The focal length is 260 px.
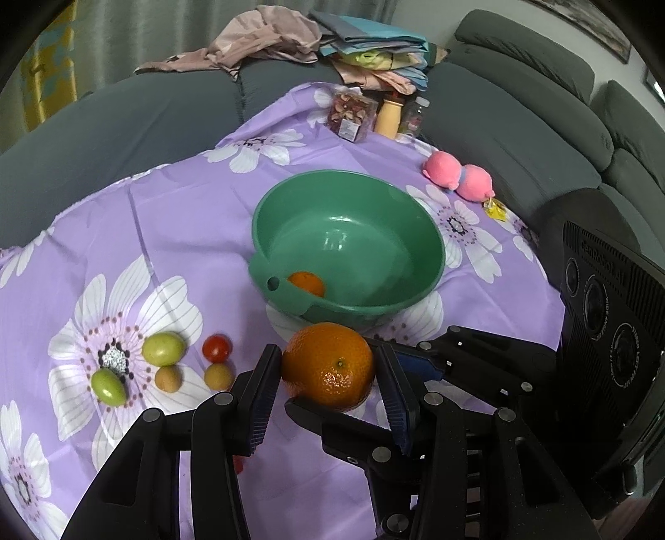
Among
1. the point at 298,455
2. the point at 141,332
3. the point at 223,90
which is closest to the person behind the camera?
the point at 298,455

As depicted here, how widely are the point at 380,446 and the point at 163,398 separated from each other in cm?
22.2

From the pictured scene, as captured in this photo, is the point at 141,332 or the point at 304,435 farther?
the point at 141,332

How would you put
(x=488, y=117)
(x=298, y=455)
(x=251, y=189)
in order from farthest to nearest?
1. (x=488, y=117)
2. (x=251, y=189)
3. (x=298, y=455)

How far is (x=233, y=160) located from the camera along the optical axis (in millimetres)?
422

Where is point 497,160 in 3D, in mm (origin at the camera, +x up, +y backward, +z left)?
(343, -536, -457)

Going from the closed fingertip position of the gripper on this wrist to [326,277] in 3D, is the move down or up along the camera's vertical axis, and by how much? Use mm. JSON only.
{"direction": "up", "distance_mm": 43}

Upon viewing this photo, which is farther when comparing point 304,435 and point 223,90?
point 223,90

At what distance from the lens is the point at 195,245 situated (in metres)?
0.292

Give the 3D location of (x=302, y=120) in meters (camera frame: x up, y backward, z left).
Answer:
(0.417, -0.549, 0.072)

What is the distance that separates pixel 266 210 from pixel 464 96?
2.433 ft

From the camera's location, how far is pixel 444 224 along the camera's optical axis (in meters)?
0.438

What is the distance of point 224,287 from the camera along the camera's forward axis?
9.86 inches

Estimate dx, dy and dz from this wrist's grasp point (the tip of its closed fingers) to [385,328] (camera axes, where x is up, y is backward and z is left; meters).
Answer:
(-0.014, -0.147, -0.061)

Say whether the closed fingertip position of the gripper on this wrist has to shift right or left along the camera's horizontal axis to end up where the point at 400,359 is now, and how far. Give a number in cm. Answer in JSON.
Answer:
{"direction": "right", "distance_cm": 3.6}

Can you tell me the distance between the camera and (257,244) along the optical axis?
0.723 ft

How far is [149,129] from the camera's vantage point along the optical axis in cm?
35.7

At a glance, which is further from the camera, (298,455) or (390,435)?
(298,455)

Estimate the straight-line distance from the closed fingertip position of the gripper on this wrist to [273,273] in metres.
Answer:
0.100

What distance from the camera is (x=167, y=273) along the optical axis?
9.52 inches

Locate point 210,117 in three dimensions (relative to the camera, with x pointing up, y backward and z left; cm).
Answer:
(37.1, -43.3, 26.8)

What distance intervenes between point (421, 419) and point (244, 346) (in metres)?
0.199

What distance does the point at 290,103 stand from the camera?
0.472m

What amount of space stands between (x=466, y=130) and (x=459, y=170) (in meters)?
0.213

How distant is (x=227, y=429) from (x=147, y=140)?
0.580 metres

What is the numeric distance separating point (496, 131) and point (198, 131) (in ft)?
2.527

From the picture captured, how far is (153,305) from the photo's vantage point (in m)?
0.220
